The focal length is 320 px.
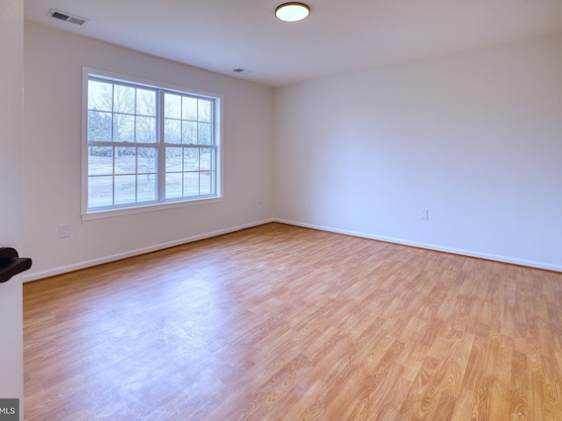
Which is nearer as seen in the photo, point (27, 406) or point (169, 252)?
point (27, 406)

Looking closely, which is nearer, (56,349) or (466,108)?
(56,349)

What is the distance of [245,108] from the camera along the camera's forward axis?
5.36 meters

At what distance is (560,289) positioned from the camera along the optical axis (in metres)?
3.18

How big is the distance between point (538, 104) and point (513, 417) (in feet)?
11.2

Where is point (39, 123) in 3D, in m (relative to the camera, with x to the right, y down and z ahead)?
(-2.37, -0.86, 3.04)

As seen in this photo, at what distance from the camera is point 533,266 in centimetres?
376

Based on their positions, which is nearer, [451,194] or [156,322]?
[156,322]

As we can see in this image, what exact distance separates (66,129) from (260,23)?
2.26 metres

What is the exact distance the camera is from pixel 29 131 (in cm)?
297

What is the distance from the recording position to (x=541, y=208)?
145 inches

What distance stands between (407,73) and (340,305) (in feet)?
11.2

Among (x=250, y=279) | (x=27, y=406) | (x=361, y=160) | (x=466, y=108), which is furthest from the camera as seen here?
(x=361, y=160)

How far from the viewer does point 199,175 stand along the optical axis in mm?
4809

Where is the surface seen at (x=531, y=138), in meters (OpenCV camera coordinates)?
(2.77, -0.79, 3.67)

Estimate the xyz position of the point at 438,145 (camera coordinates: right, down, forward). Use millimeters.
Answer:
(2048, -845, 4264)

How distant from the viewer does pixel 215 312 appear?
8.21 ft

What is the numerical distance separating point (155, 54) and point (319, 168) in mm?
2957

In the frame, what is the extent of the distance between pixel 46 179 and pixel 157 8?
78.2 inches

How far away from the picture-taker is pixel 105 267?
139 inches

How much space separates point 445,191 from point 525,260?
1159 millimetres

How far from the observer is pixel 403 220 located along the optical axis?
4649 mm

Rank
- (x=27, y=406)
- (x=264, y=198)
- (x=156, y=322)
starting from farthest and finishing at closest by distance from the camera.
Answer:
(x=264, y=198) > (x=156, y=322) > (x=27, y=406)
